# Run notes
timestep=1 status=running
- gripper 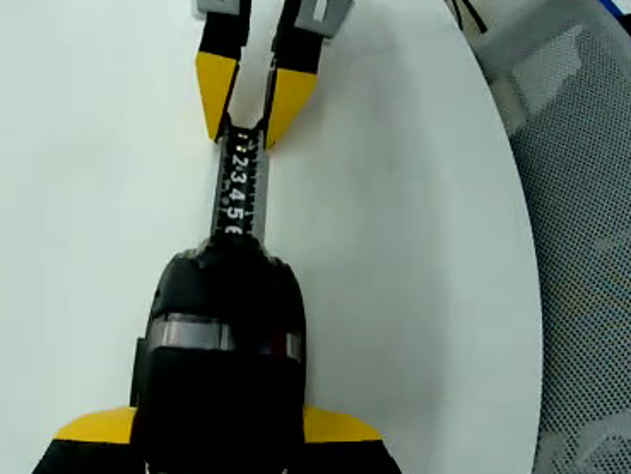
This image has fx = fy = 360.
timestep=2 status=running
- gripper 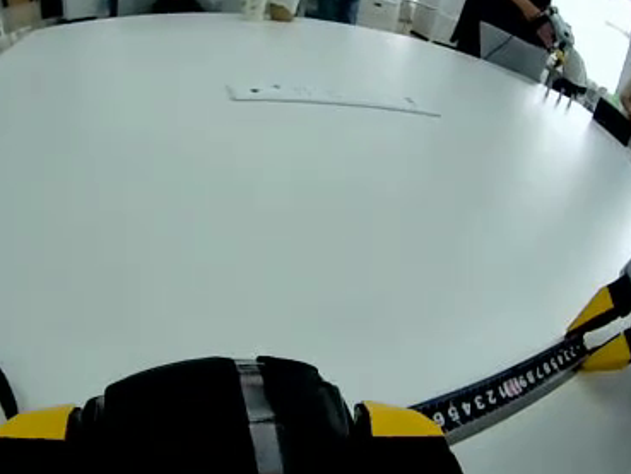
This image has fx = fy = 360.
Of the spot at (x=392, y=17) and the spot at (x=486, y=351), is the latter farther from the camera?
no
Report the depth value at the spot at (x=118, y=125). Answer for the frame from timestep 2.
30.6 cm
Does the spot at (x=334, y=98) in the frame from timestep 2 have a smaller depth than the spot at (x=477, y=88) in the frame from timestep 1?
no
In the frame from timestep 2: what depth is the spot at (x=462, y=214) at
31.5 cm
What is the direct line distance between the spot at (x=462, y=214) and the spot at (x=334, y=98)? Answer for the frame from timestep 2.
23.1 cm
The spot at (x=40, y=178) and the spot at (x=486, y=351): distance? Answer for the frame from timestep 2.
36.0 cm
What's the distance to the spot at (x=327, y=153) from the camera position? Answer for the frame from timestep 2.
33.6 cm
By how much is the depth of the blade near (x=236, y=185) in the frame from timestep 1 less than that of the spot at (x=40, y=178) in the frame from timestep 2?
4.5 cm
